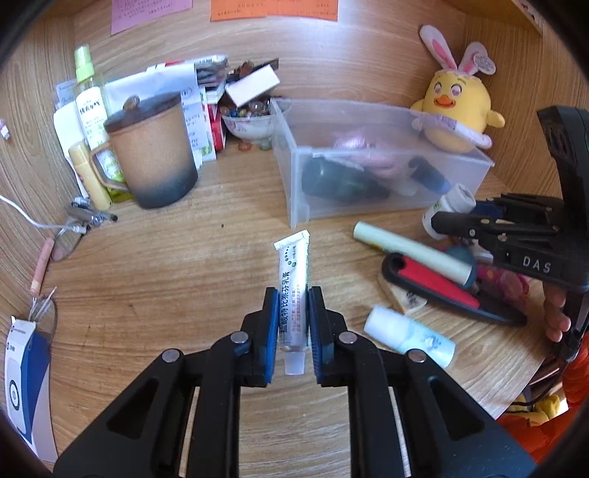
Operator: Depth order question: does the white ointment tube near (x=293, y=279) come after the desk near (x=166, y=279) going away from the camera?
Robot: no
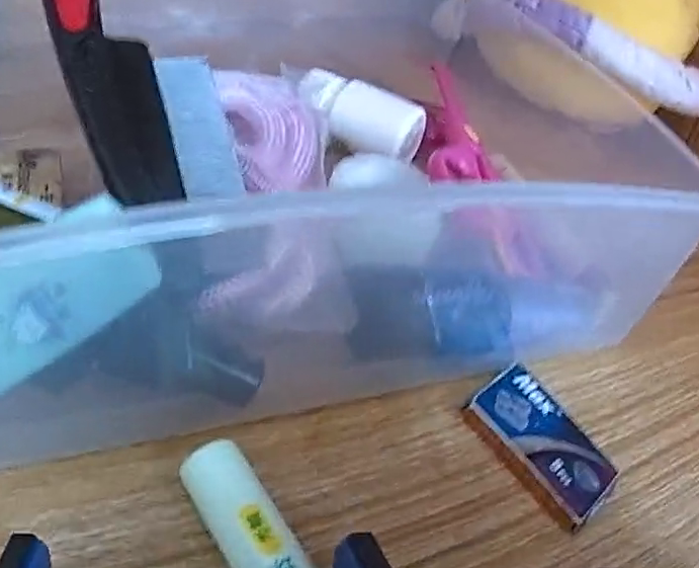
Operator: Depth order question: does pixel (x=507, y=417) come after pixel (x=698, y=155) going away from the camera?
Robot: no
